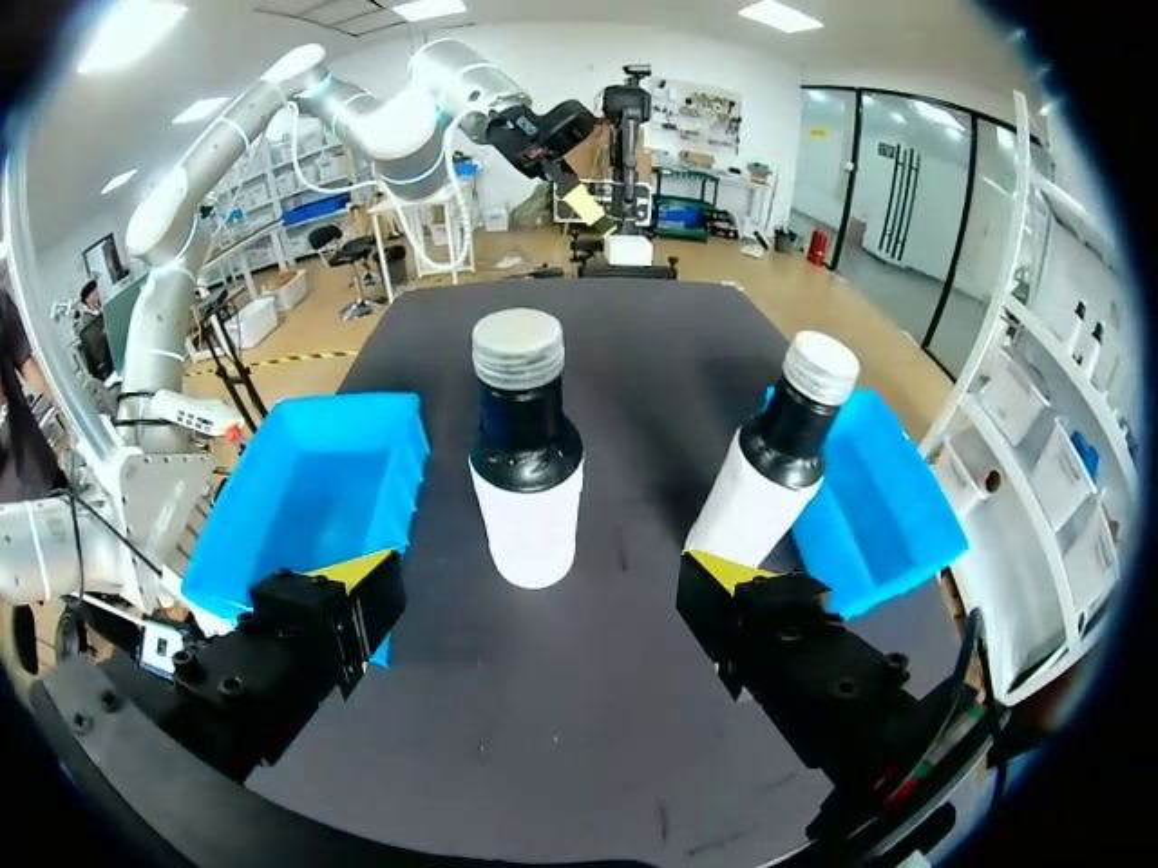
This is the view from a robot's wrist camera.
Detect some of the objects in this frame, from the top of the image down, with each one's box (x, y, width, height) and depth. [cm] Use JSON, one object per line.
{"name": "blue plastic bin", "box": [282, 193, 69, 33], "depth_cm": 304.5}
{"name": "white plastic bin", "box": [483, 208, 27, 25], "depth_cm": 356.4}
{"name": "black office chair", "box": [308, 224, 74, 96], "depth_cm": 197.9}
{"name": "red fire extinguisher", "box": [807, 230, 22, 36], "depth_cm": 308.4}
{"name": "white plastic bin", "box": [264, 269, 44, 46], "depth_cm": 238.5}
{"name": "white plastic bin", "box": [226, 298, 53, 51], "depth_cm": 200.5}
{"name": "black and white bottle", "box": [469, 309, 115, 281], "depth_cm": 18.0}
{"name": "black and white bottle", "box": [684, 331, 175, 235], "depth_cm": 18.4}
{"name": "blue plastic bin", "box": [183, 392, 246, 230], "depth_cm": 32.8}

